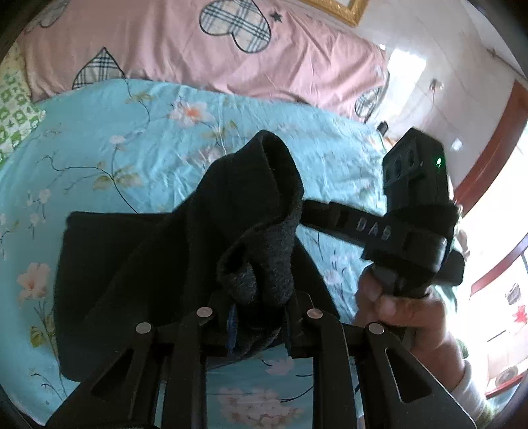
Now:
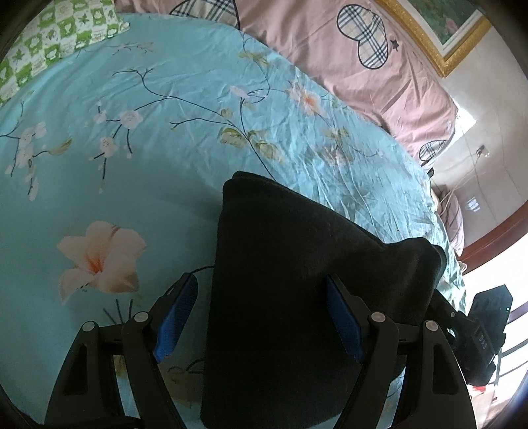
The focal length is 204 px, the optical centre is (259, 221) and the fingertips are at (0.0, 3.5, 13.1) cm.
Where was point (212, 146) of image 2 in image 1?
[87, 196]
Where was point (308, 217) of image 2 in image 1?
[95, 232]
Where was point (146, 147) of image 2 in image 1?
[52, 212]
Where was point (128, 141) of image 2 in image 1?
[43, 211]
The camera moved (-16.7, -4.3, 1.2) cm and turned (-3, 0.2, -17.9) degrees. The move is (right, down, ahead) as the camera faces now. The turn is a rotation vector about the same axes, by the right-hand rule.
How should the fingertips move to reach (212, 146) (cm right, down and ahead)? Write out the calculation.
In image 1: (87, 196)
Lens distortion: too large to triangulate
Depth by eye: about 18.7 cm
Right of the camera: about -4.6 cm
Down from the camera: about -7.4 cm
From the fingertips = (right, down, depth) - fingertips = (-4.6, -7.4, 18.7) - (0.0, 3.5, 13.1) = (-4.6, -10.9, 5.6) cm
Between the fingers? no
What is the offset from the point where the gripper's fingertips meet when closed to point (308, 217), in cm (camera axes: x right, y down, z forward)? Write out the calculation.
In image 1: (95, 232)
Lens distortion: too large to triangulate
Depth by eye: about 12.7 cm
Right of the camera = (x - centre x) * depth / focal length = (308 - 259) * 12.7 / 204 = 3.1 cm
Down from the camera = (y - centre y) * depth / focal length = (217 - 221) * 12.7 / 204 = -0.2 cm
From the fingertips = (right, down, depth) - fingertips = (3.1, -0.2, 12.7) - (0.0, 3.5, 13.1) = (3.1, -3.7, -0.4) cm
Between the fingers? no
